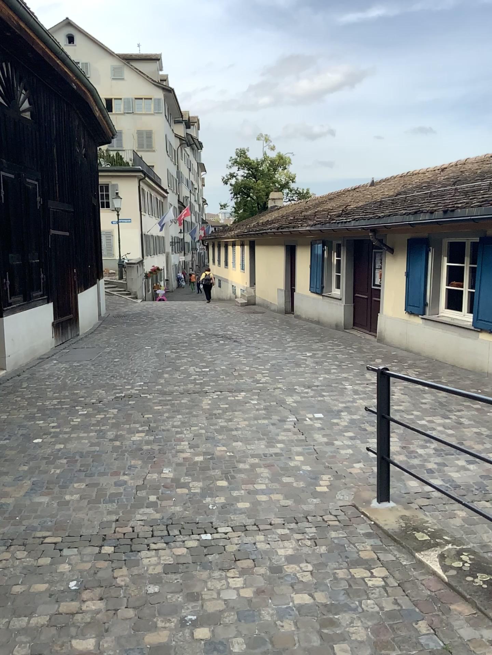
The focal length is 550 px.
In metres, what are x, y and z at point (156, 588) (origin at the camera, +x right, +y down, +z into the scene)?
(-0.46, 1.39, 2.82)

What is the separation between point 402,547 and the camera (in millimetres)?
3250

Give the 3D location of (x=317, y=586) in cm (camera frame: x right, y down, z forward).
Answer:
(38, 138, 284)

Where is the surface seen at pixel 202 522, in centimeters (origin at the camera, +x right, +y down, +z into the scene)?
(-28, 134, 361)

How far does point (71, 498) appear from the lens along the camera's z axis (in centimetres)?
391

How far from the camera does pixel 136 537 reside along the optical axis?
3.38 m

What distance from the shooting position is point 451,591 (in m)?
2.79

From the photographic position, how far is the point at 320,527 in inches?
140

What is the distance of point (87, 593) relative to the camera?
9.08 feet

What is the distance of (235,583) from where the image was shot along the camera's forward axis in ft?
9.39

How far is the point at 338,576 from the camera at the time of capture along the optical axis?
2938 millimetres

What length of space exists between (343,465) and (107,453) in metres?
2.06

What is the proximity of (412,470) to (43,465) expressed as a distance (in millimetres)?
3069

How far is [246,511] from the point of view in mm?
3770
